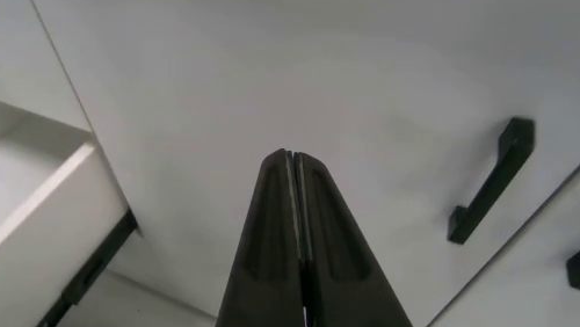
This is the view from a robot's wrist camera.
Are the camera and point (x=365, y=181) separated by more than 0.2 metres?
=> Yes
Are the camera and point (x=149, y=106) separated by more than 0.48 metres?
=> No
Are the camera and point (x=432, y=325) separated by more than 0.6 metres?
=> No
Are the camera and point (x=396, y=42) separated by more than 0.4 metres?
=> No
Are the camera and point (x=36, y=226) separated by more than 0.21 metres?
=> Yes
